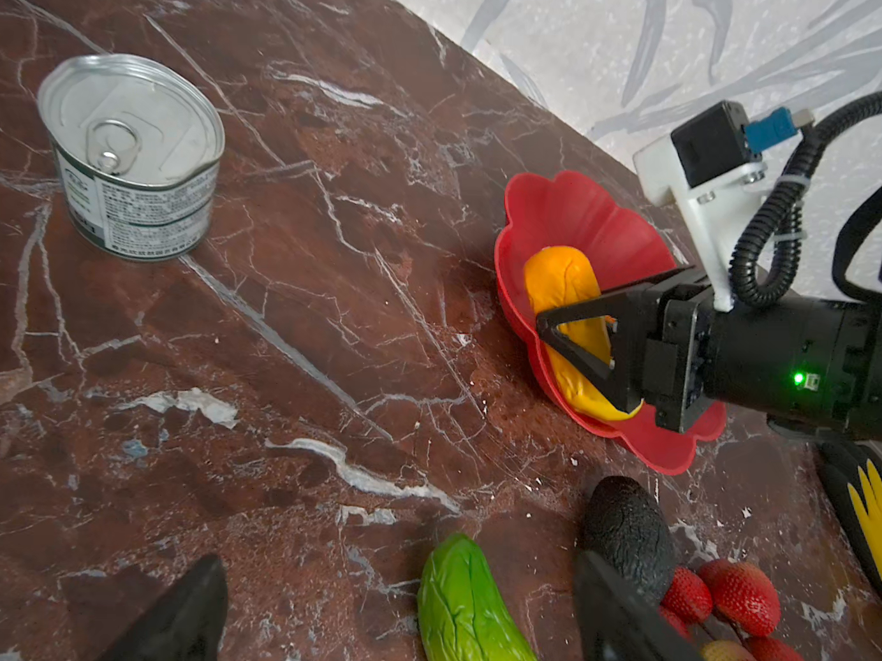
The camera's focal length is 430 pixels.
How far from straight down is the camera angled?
approximately 41 degrees

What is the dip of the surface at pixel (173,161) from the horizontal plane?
approximately 3 degrees

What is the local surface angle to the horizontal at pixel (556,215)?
approximately 47 degrees

